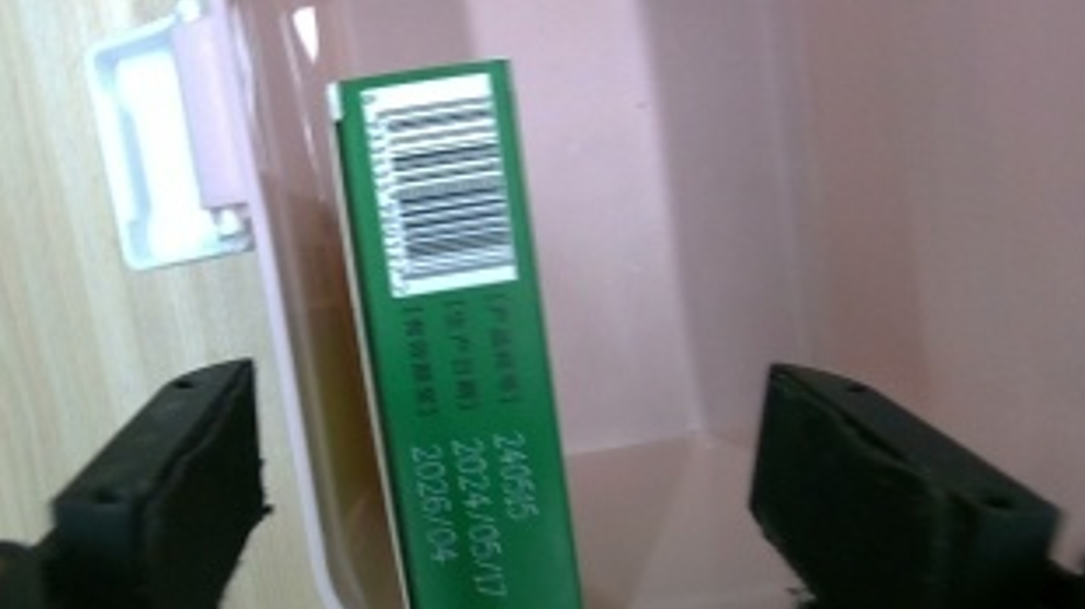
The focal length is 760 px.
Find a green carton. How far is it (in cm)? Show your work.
Pixel: (460, 355)
Opposite edges: (369, 374), (546, 349)
Span in pixels = √((546 - 369)² + (374 - 349)²) = 179 px
True span ≈ 2.8 cm
Distance from the camera = focal length × true span / span in pixels = 760 × 2.8 / 179 = 11.9 cm
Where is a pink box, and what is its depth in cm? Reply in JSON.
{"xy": [925, 208], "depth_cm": 19.7}
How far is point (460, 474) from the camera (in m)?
0.123
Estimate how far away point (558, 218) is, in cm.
25.5
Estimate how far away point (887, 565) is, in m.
0.074
